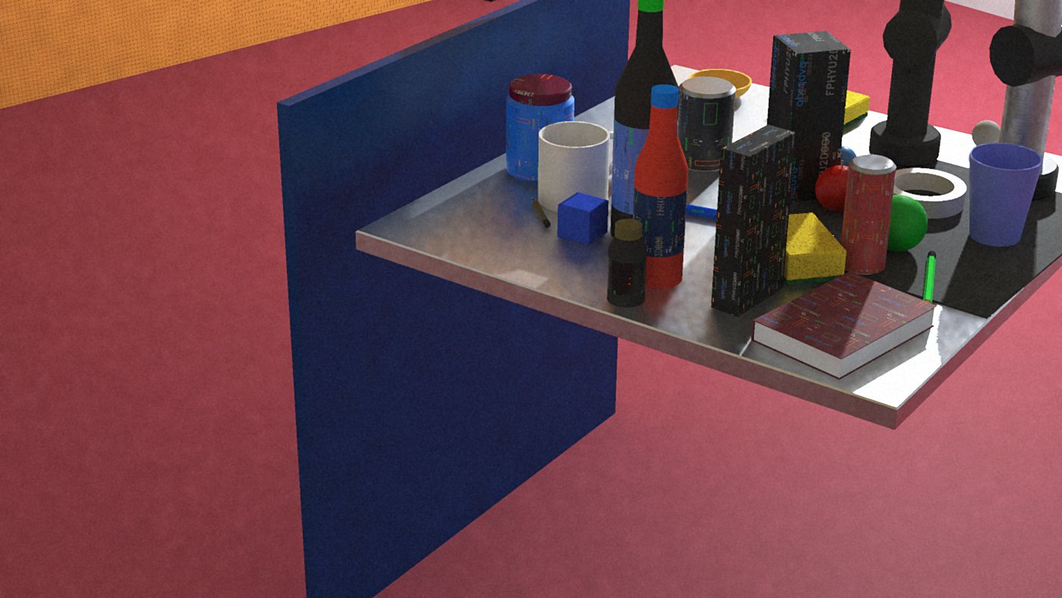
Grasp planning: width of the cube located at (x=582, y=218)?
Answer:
About 0.2ft.
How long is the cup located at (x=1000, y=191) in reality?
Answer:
About 0.4ft.
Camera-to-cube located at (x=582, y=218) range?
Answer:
About 6.9ft.
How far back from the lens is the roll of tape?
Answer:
About 7.5ft.
